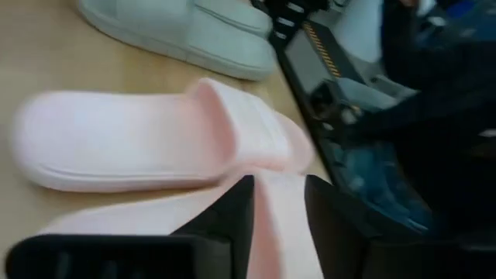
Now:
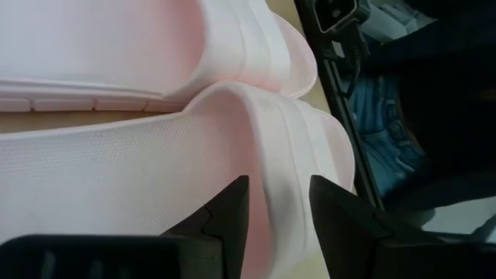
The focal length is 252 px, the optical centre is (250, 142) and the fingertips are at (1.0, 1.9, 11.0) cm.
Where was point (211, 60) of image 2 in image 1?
[238, 155]
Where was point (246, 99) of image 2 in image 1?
[260, 177]
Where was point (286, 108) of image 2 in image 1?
[287, 182]
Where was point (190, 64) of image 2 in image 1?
[223, 156]
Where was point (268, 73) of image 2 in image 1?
[274, 158]
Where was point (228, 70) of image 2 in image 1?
[248, 159]
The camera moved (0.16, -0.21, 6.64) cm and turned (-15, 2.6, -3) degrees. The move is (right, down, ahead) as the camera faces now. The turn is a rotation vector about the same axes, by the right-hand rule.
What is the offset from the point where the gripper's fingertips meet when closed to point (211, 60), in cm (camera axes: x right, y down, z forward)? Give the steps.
Match in image 1: (238, 155)
Lens distortion: small
Without the rotation = (238, 155) rotated by (15, -2.6, 3) degrees = (227, 87)
Disparity in y = 87 - 60 = 27 px
Pixels from centre = 87 - 142 = -55 px
Depth = (focal length · move down - pixels from centre · move ahead) / disparity = (252 · (-0.21) - (-55) · 6.64) / 27 = (-52.92 - (-365.2)) / 27 = 312.28 / 27 = 11.6 cm
Right of the camera = (x - centre x) · depth / focal length = (211 - 250) · 11.6 / 252 = -1.8 cm
Down from the camera = (y - centre y) · depth / focal length = (60 - 142) · 11.6 / 252 = -3.8 cm
Offset = (right, down, depth) - fingertips = (-1.8, -3.8, 11.6) - (1.0, 1.9, 11.0) = (-2.8, -5.7, 0.6) cm
Between the fingers? no
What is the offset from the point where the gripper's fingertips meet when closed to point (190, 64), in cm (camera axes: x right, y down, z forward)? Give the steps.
Match in image 1: (223, 156)
Lens distortion: small
Without the rotation = (223, 156) rotated by (15, -2.6, 3) degrees = (212, 87)
Disparity in y = 87 - 64 = 23 px
Pixels from centre = 87 - 142 = -55 px
Depth = (focal length · move down - pixels from centre · move ahead) / disparity = (252 · (-0.21) - (-55) · 6.64) / 23 = (-52.92 - (-365.2)) / 23 = 312.28 / 23 = 13.6 cm
Right of the camera = (x - centre x) · depth / focal length = (190 - 250) · 13.6 / 252 = -3.2 cm
Down from the camera = (y - centre y) · depth / focal length = (64 - 142) · 13.6 / 252 = -4.2 cm
Offset = (right, down, depth) - fingertips = (-3.2, -4.2, 13.6) - (1.0, 1.9, 11.0) = (-4.2, -6.1, 2.6) cm
Between the fingers? no
